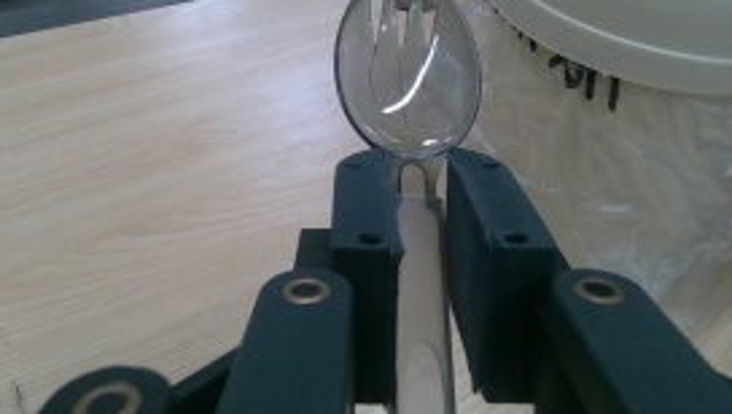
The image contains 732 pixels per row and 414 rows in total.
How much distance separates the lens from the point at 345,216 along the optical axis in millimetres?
86

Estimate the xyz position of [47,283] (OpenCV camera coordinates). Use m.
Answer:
(-0.145, 0.035, 0.265)

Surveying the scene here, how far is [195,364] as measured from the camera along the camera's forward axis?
0.802 feet

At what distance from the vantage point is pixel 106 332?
25.1 centimetres

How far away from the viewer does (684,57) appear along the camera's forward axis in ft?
0.676

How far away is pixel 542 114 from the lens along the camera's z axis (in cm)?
24.0

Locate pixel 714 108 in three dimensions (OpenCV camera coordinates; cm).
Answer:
(13.2, -3.7, 22.0)

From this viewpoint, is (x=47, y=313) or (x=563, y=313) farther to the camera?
(x=47, y=313)

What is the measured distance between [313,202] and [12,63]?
248 millimetres

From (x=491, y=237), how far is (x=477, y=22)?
0.202 meters

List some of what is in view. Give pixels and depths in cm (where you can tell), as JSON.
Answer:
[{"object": "clear plastic spork", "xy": [405, 87]}, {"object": "crinkled plastic bag", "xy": [623, 178], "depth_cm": 24.2}]

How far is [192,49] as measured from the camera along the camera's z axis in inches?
16.90

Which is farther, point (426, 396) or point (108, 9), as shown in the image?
point (108, 9)

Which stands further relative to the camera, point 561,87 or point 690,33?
point 561,87

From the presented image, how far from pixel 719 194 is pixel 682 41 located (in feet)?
0.251

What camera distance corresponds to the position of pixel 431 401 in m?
0.081

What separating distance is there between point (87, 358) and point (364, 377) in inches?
7.81

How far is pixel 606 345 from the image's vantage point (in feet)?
0.207
